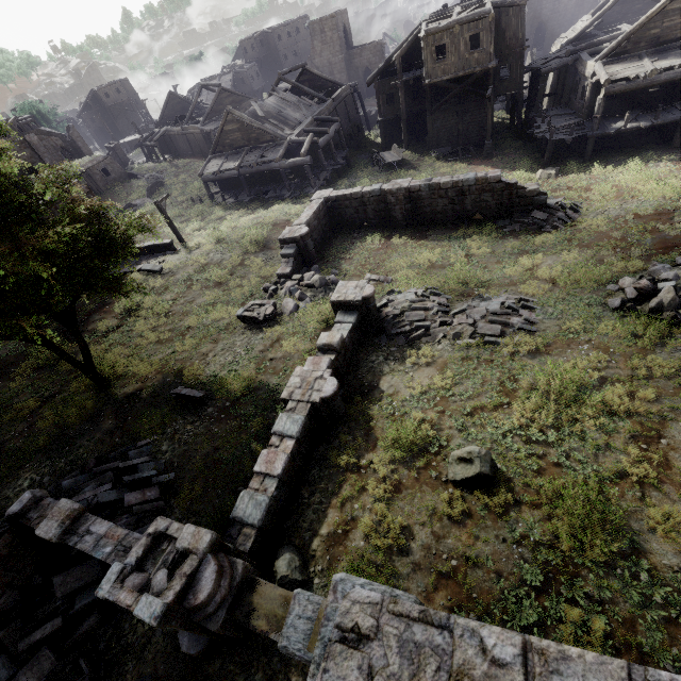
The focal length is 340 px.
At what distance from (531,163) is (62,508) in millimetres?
31377

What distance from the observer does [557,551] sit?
242 inches

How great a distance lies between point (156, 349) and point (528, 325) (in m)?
15.7

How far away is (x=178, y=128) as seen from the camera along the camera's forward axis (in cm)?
4272

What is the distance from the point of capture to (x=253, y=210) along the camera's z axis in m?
28.9

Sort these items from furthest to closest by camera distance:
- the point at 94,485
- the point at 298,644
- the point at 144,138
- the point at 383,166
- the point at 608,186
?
the point at 144,138 → the point at 383,166 → the point at 608,186 → the point at 94,485 → the point at 298,644

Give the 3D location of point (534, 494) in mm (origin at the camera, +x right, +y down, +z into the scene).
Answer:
(4135, 3274, 7250)

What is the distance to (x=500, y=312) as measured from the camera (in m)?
12.2

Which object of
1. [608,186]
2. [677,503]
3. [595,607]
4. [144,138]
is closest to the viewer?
[595,607]

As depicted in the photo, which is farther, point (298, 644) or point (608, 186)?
point (608, 186)

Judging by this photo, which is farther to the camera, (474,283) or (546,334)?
(474,283)

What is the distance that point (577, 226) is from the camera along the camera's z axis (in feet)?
55.2

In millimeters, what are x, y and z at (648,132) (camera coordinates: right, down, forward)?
(20624, -13927, 22797)

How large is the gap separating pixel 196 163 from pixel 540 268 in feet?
135

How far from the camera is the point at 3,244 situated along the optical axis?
30.8 feet

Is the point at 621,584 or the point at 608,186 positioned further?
the point at 608,186

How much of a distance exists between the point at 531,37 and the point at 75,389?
228 feet

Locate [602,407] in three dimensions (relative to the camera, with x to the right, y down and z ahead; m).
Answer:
(6.27, 1.59, 8.14)

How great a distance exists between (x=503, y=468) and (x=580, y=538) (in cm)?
184

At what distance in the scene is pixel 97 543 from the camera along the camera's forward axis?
7.10m

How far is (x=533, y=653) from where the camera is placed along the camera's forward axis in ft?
6.65

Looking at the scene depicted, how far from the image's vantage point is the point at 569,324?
1106cm

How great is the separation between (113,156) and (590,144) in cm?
5489
